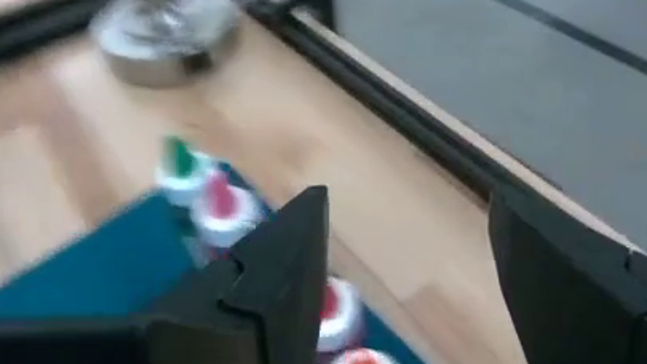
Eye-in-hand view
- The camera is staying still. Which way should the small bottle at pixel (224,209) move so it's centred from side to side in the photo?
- Right.
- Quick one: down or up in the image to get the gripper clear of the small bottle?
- Up.
